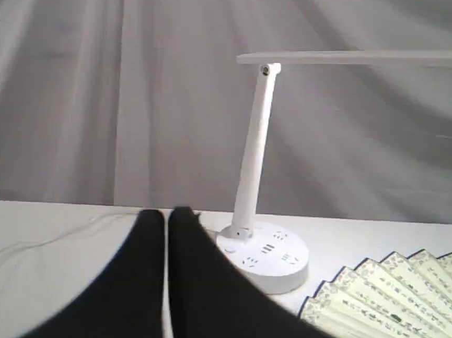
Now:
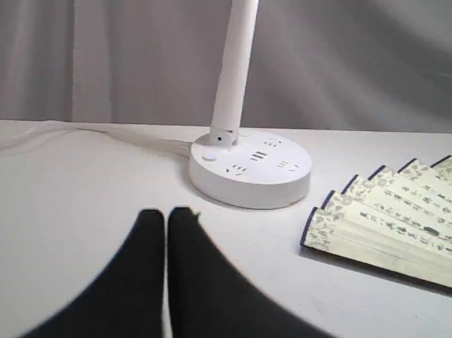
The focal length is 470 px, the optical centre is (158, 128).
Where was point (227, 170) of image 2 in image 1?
[242, 262]
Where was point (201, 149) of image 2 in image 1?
[224, 241]
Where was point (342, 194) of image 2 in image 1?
[331, 283]
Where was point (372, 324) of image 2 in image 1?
out of view
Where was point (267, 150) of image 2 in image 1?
[275, 243]
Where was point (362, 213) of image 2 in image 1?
[344, 301]
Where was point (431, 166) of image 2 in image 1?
[407, 258]
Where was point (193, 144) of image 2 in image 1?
[218, 235]
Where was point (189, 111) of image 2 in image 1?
[219, 172]
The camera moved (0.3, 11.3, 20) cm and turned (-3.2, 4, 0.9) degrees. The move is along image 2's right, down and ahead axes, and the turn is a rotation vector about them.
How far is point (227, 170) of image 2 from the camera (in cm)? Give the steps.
In image 1: (242, 262)
Lens distortion: small
Corrected for the turn = (242, 262) rotated by (3.2, -4, -0.9) degrees = (209, 232)
Parallax in y = 232 - 170 = 62 px
Pixels from centre = 232 - 128 = 104 px
Depth = (focal length × move down - pixels from centre × move ahead) / parallax = (470 × 11.3 - 104 × 20) / 62 = (5311 - 2080) / 62 = 3231 / 62 = 52.1 cm
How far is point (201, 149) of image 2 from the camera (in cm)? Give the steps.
In image 1: (224, 241)
Lens distortion: small
Corrected for the turn = (224, 241) rotated by (3.2, -4, -0.9) degrees = (192, 212)
Parallax in y = 212 - 149 = 63 px
Pixels from centre = 212 - 128 = 84 px
Depth = (focal length × move down - pixels from centre × move ahead) / parallax = (470 × 11.3 - 84 × 20) / 63 = (5311 - 1680) / 63 = 3631 / 63 = 57.6 cm
